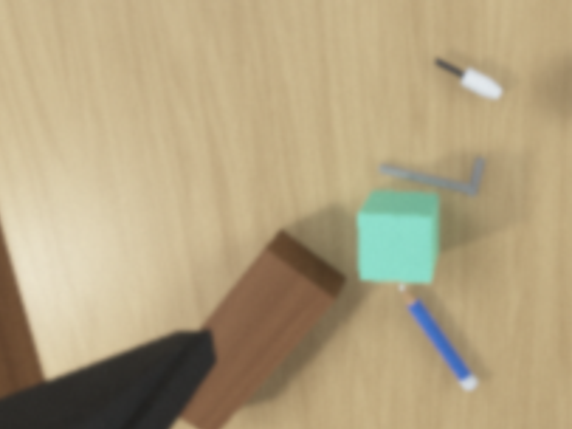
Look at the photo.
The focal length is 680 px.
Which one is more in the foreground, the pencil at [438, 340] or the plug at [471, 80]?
plug
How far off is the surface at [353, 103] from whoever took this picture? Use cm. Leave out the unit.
39.1
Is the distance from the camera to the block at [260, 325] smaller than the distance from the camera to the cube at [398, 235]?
no
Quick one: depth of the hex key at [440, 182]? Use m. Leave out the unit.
0.386
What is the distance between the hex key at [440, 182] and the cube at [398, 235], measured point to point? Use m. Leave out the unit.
0.044
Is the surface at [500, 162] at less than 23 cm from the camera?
no
